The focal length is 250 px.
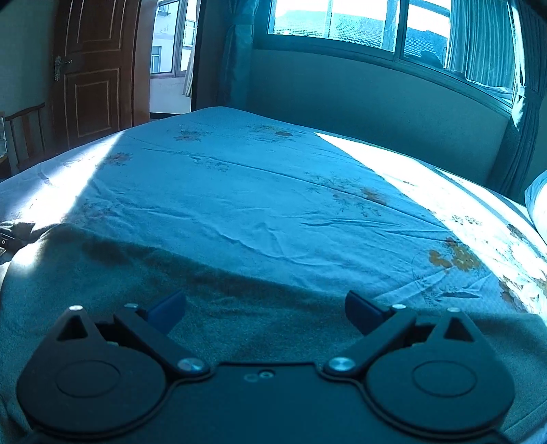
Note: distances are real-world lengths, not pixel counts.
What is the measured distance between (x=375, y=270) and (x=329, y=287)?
66mm

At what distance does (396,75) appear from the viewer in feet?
3.403

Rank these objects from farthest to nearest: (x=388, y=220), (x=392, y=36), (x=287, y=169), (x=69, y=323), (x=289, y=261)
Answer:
(x=392, y=36) → (x=287, y=169) → (x=388, y=220) → (x=289, y=261) → (x=69, y=323)

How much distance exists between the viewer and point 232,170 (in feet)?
1.521

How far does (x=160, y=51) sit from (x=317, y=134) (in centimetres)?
363.0

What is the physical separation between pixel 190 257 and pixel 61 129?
196.6cm

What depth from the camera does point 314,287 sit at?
235 mm

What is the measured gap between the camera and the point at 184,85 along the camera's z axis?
3000mm

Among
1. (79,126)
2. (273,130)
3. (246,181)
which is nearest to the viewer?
(246,181)

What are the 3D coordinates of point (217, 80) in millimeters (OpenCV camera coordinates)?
(-314, -942, 1341)

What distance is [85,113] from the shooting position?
1438mm

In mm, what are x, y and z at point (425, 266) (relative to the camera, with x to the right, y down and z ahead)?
(199, 42, 278)

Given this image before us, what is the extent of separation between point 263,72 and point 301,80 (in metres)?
0.239

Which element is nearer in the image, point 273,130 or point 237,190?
point 237,190

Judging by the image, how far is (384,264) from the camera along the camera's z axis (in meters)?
0.274

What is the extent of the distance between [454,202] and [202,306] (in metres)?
0.593

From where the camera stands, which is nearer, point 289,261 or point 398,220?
point 289,261

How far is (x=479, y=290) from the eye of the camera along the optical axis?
244 millimetres

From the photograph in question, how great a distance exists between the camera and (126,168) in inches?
17.37

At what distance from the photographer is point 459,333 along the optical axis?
6.6cm

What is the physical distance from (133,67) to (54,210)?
2087mm

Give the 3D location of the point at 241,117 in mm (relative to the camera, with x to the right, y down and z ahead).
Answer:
(-106, -458, 929)
